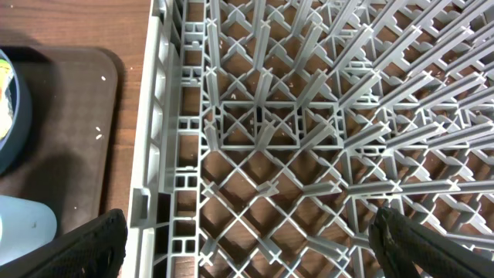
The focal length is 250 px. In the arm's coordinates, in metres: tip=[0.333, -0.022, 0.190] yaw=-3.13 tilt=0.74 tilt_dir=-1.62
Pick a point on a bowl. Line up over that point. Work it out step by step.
Bowl: at (12, 142)
Going straight down, the gripper lands at: (235, 222)
Offset right in the picture ≈ -0.229 m
Offset up in the picture ≈ 0.075 m
Picture right, in the arm's axes = (cos(yaw), sin(yaw)) = (cos(-3.13), sin(-3.13)) = (-1.000, -0.012)
Picture up, in the arm's axes = (-sin(yaw), cos(yaw)) = (0.012, -1.000)
Move = offset right × picture right + offset up × picture up = -0.229 × (-1.000, -0.012) + 0.075 × (0.012, -1.000) = (0.230, -0.072) m
New position = tip + move = (0.333, -0.022) + (0.230, -0.072) = (0.563, -0.094) m
Distance to move = √(0.230² + (-0.072)²) = 0.241 m
Lined up before the move (within 0.02 m)? 0.241 ≥ 0.02, so no
